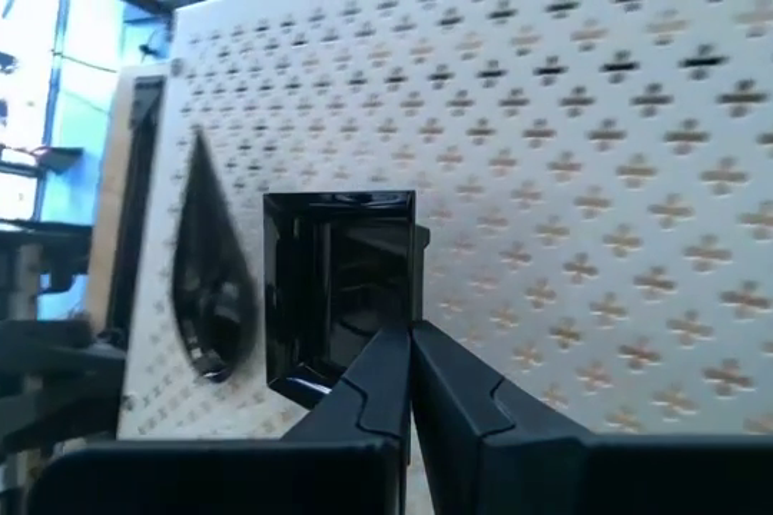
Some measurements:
Need to know how long the teardrop plate near [212, 279] is before moving on. Report lengths in inches. Answer in a sentence. Measured along its longest side, the teardrop plate near [212, 279] is about 3.4 inches.
Farther one, the small black square plate near [331, 279] or the teardrop plate near [212, 279]? Answer in a sentence. Given the small black square plate near [331, 279] and the teardrop plate near [212, 279], the farther one from the lens is the teardrop plate.
Straight-line distance, the small black square plate near [331, 279] to the teardrop plate near [212, 279] (inches)? Answer in a sentence. The distance from the small black square plate near [331, 279] to the teardrop plate near [212, 279] is 2.6 inches.
